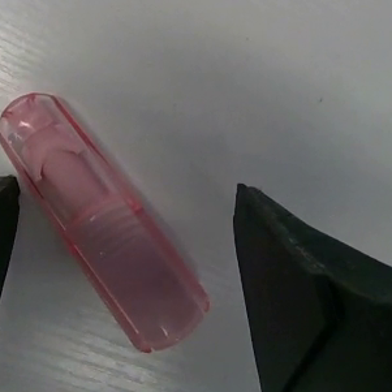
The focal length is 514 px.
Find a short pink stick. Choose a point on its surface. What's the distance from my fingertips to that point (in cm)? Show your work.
Where the fingertips would meet: pixel (121, 195), depth: about 14.9 cm
Short pink stick: pixel (103, 224), depth: about 14.3 cm
Ahead = object depth - fingertip depth = 14.3 - 14.9 = -0.6 cm
Right of the fingertips: about -0.5 cm
Down from the fingertips: about 0.8 cm
Distance = sqrt(ahead^2 + right^2 + down^2) = sqrt((-0.6)^2 + (-0.5)^2 + 0.8^2) = 1.1 cm
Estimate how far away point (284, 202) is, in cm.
16.1
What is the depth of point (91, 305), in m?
0.155
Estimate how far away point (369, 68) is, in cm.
16.0
